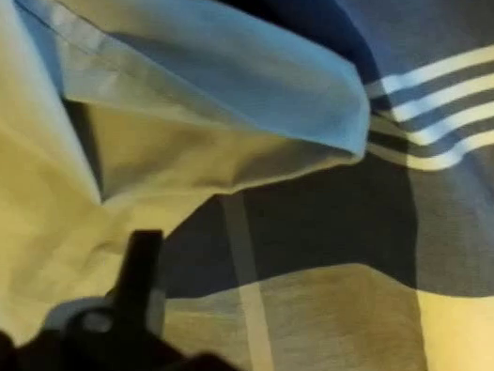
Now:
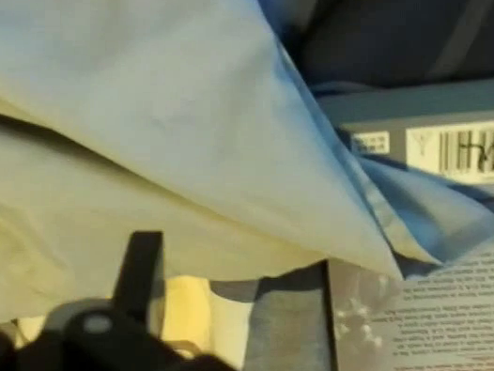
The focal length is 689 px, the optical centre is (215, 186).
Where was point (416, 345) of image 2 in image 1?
out of view
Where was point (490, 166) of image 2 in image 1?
out of view
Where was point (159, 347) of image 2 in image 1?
on the gripper
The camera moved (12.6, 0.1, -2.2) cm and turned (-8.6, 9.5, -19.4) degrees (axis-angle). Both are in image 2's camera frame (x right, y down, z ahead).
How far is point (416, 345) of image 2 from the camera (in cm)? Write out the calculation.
Match in image 1: out of view, so can't triangulate
Estimated depth ≈ 33.0 cm
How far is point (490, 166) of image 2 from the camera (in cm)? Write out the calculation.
Match in image 1: out of view, so can't triangulate
Estimated depth ≈ 28.1 cm
